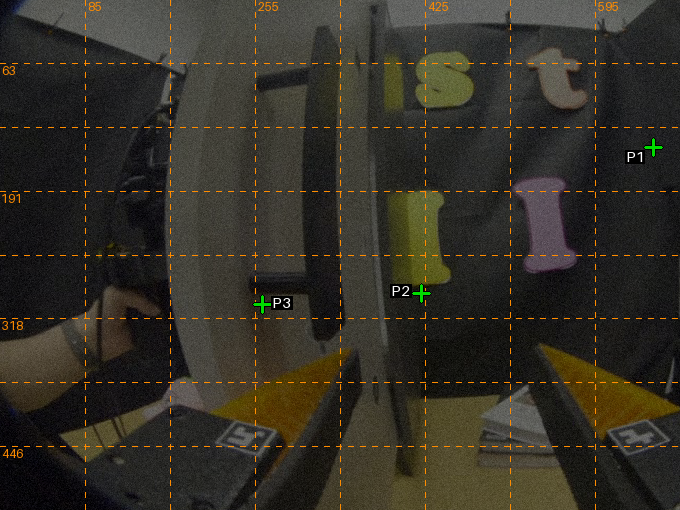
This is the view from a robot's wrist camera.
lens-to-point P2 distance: 916 millimeters
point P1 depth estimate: 606 millimeters
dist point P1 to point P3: 1103 millimeters
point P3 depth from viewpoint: 140 millimeters
